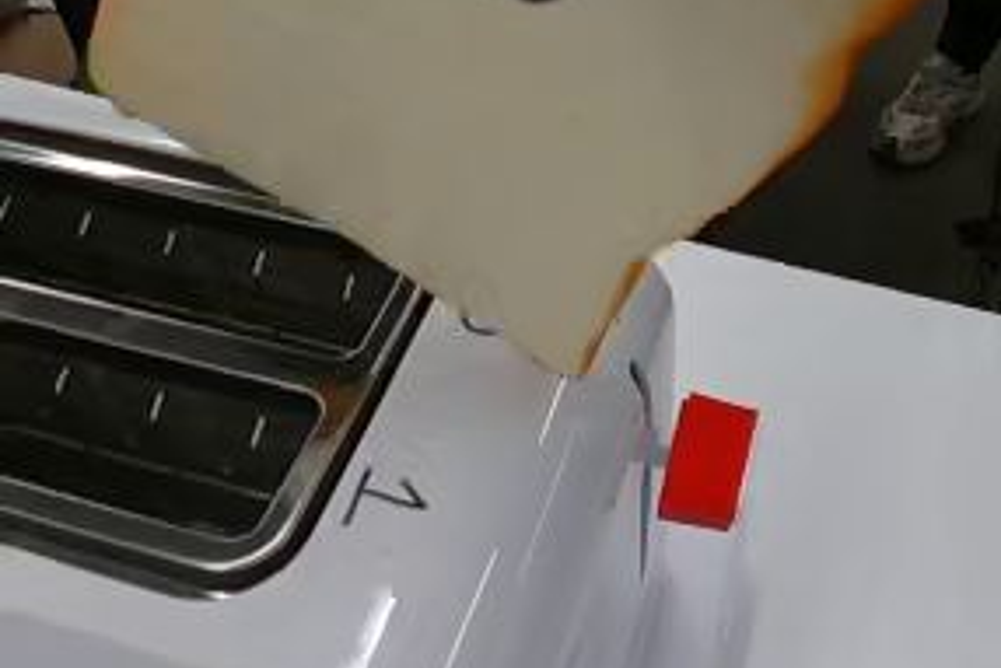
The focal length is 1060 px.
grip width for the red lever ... 19 millimeters
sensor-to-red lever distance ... 265 millimeters
